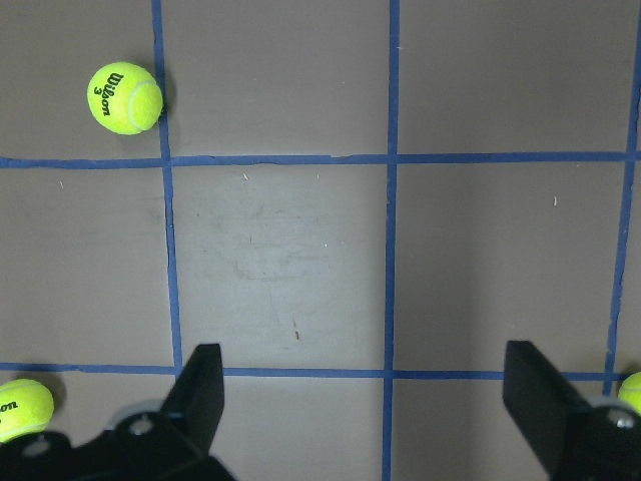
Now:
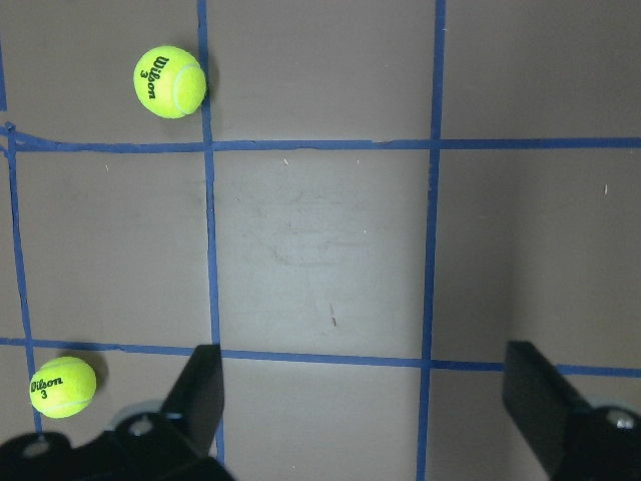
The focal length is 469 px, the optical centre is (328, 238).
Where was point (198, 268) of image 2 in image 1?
[158, 284]
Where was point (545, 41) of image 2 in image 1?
[495, 59]
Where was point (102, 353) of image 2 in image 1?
[60, 374]
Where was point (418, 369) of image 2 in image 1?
[381, 379]
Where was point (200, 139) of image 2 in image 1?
[158, 155]
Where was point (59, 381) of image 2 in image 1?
[14, 405]
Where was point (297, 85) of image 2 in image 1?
[256, 101]
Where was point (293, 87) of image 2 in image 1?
[252, 103]
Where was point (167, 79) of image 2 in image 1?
[122, 96]
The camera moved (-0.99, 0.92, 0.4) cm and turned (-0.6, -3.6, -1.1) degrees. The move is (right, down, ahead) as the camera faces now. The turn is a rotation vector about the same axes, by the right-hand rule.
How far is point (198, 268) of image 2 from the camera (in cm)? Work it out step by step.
Match in image 1: (158, 284)
Lens distortion: small
Corrected for the turn = (158, 284) rotated by (0.6, 3.6, 1.1) degrees = (190, 275)
Disparity in x = 190 − 198 = -8 px, too small to triangulate
Depth by eye ≈ 52.4 cm
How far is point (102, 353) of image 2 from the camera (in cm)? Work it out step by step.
Match in image 1: (60, 374)
Lens distortion: small
Corrected for the turn = (60, 374) rotated by (0.6, 3.6, 1.1) degrees = (96, 360)
Disparity in y = 360 − 353 = 7 px, too small to triangulate
Depth by eye ≈ 55.8 cm
